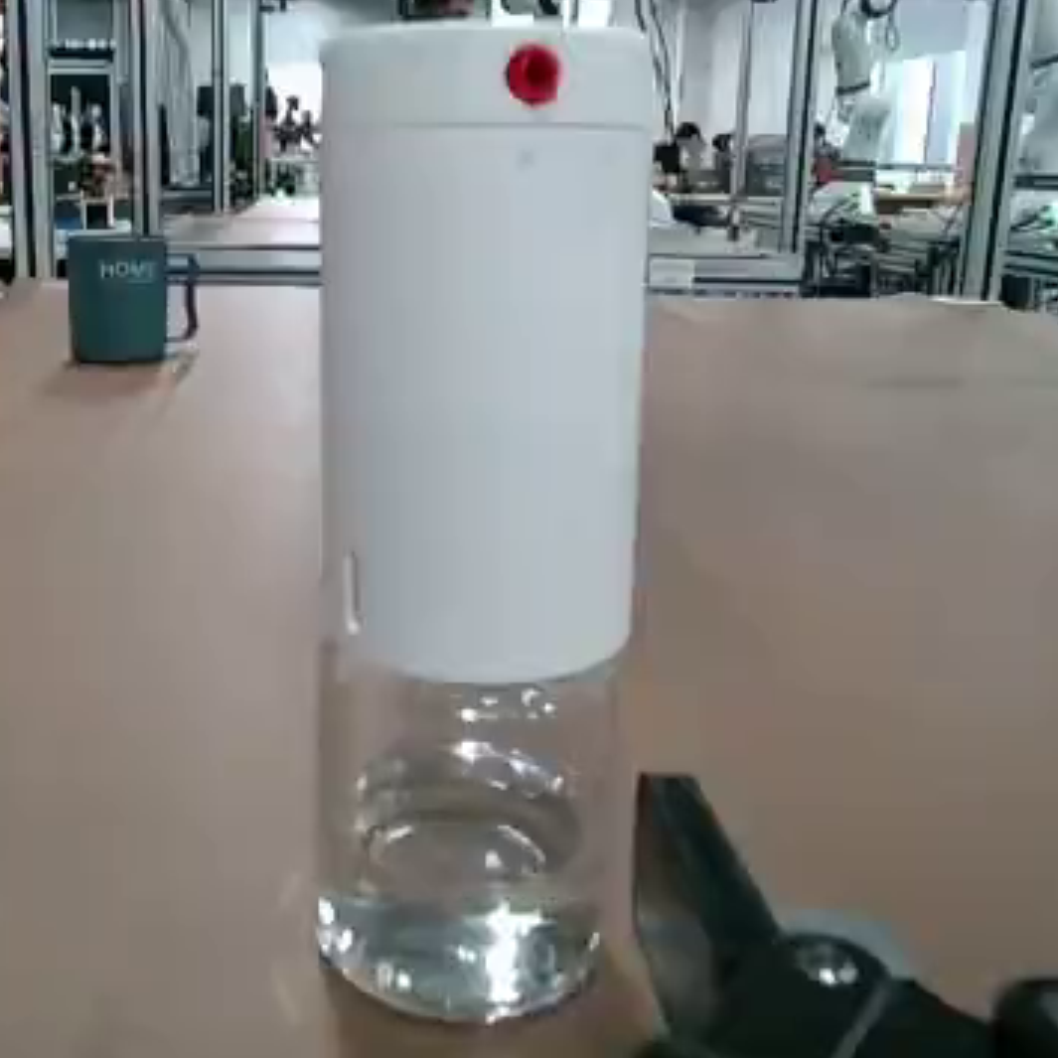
Q: Which has the narrower real-world width, the white lid near (397, 75) or the bottle near (490, 150)?
A: white lid
Q: With respect to the bottle near (490, 150), what is the relative position of the white lid near (397, 75) along the camera's left/right, up/down and forward/back axes? I need it in centimetres. Use signs: + is right and up and forward.
A: [-1.5, 1.2, 0.2]
